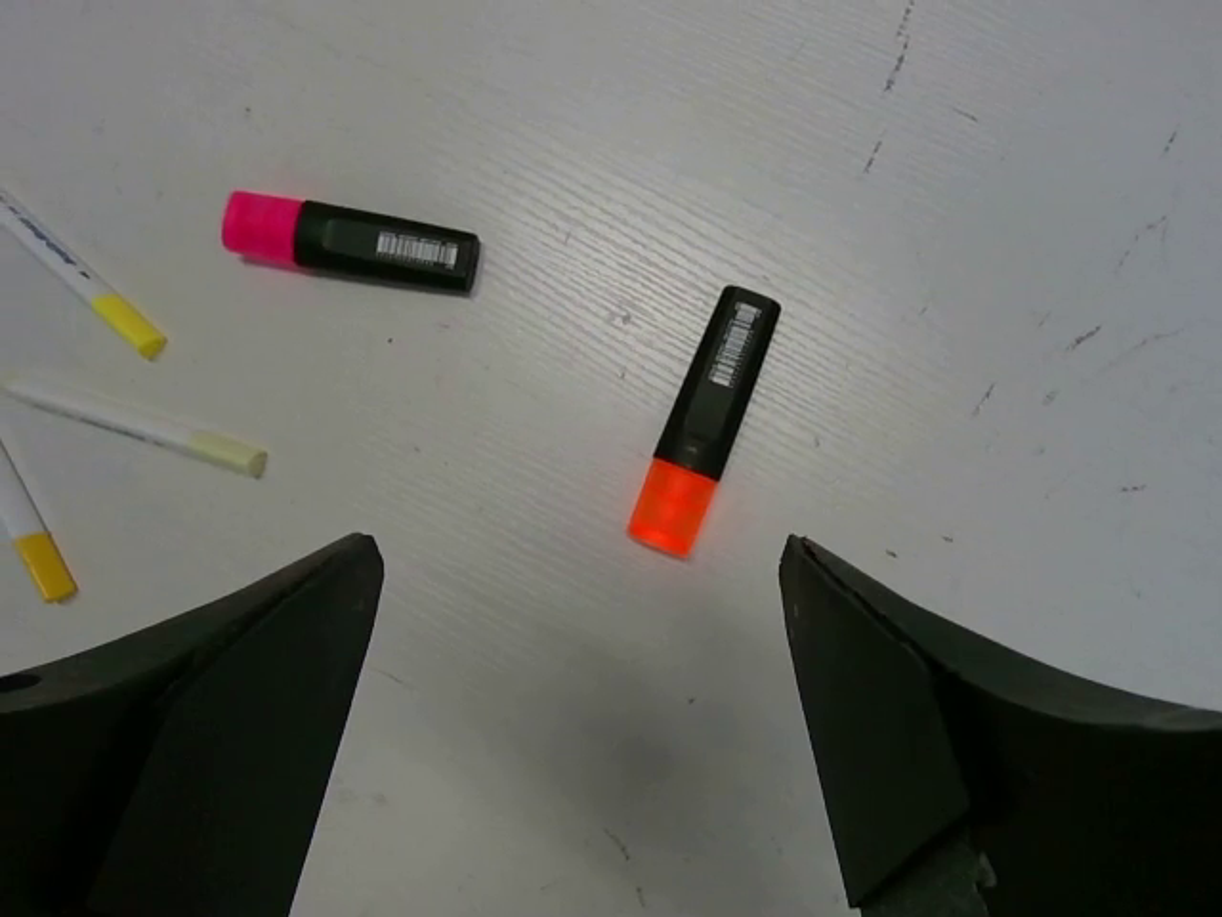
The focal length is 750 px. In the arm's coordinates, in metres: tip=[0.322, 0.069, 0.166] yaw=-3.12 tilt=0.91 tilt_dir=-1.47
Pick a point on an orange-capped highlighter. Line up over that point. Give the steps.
Orange-capped highlighter: pixel (711, 405)
Going straight down, the gripper lands at: (635, 520)
Error right in the image ≈ 0.029 m
Error up in the image ≈ 0.044 m
Image right, in the arm's axes = (cos(yaw), sin(yaw)) = (cos(-3.12), sin(-3.12)) = (-1.000, -0.022)
Image up, in the arm's axes = (-sin(yaw), cos(yaw)) = (0.022, -1.000)
Move = error right × image right + error up × image up = 0.029 × (-1.000, -0.022) + 0.044 × (0.022, -1.000) = (-0.028, -0.045) m
Target = tip + move = (0.322, 0.069) + (-0.028, -0.045) = (0.294, 0.024) m
Distance to move = √((-0.028)² + (-0.045)²) = 0.053 m
Lined up before the move (within 0.02 m)? 0.053 ≥ 0.02, so no
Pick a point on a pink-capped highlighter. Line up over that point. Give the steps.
Pink-capped highlighter: pixel (281, 230)
Going straight down, the gripper lands at: (635, 520)
Error right in the image ≈ -0.145 m
Error up in the image ≈ 0.116 m
Image right, in the arm's axes = (cos(yaw), sin(yaw)) = (cos(-3.12), sin(-3.12)) = (-1.000, -0.022)
Image up, in the arm's axes = (-sin(yaw), cos(yaw)) = (0.022, -1.000)
Move = error right × image right + error up × image up = -0.145 × (-1.000, -0.022) + 0.116 × (0.022, -1.000) = (0.148, -0.113) m
Target = tip + move = (0.322, 0.069) + (0.148, -0.113) = (0.470, -0.044) m
Distance to move = √(0.148² + (-0.113)²) = 0.186 m
Lined up before the move (within 0.02 m)? 0.186 ≥ 0.02, so no
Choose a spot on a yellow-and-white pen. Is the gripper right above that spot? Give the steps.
Yellow-and-white pen: pixel (20, 220)
Going straight down, the gripper lands at: (635, 520)
Error right in the image ≈ -0.278 m
Error up in the image ≈ 0.130 m
Image right, in the arm's axes = (cos(yaw), sin(yaw)) = (cos(-3.12), sin(-3.12)) = (-1.000, -0.022)
Image up, in the arm's axes = (-sin(yaw), cos(yaw)) = (0.022, -1.000)
Move = error right × image right + error up × image up = -0.278 × (-1.000, -0.022) + 0.130 × (0.022, -1.000) = (0.281, -0.124) m
Target = tip + move = (0.322, 0.069) + (0.281, -0.124) = (0.603, -0.055) m
Distance to move = √(0.281² + (-0.124)²) = 0.307 m
Lined up (within 0.02 m)? 0.307 ≥ 0.02, so no
